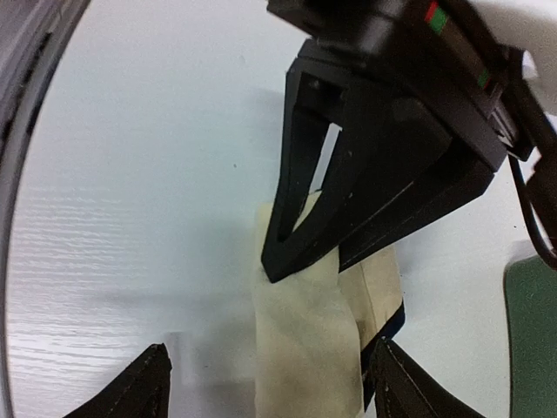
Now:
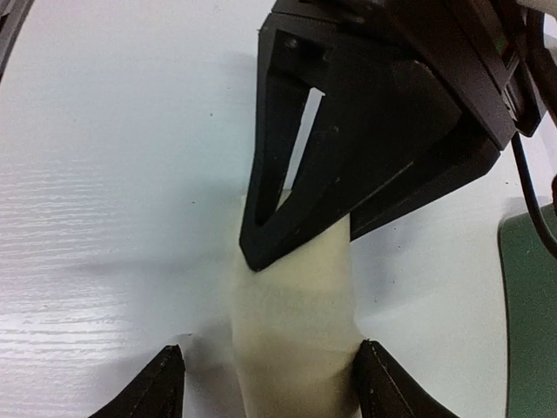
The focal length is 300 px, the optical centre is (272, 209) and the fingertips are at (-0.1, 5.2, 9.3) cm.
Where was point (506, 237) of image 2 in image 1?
[511, 280]
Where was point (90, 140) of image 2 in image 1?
[123, 183]
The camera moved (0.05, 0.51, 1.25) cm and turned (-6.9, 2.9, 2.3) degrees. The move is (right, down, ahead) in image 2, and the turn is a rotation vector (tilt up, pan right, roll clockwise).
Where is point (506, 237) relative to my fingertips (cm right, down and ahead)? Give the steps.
Match in image 1: (511, 280)
Lens distortion: too large to triangulate
Depth ≈ 19.8 cm
Right of the camera ≈ 19.6 cm
Down from the camera ≈ 2.3 cm
From the fingertips = (right, down, depth) - fingertips = (19.6, 2.3, 19.8) - (-0.1, 5.2, 9.3) = (19.7, -2.9, 10.5) cm
Between the fingers? no
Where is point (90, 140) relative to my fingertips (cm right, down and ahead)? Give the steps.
Match in image 1: (123, 183)
Lens distortion: too large to triangulate
Depth ≈ 10.4 cm
Right of the camera ≈ -7.3 cm
Down from the camera ≈ -2.8 cm
From the fingertips = (right, down, depth) - fingertips = (-7.3, -2.8, 10.4) - (-0.1, 5.2, 9.3) = (-7.2, -8.0, 1.1) cm
Between the fingers? no
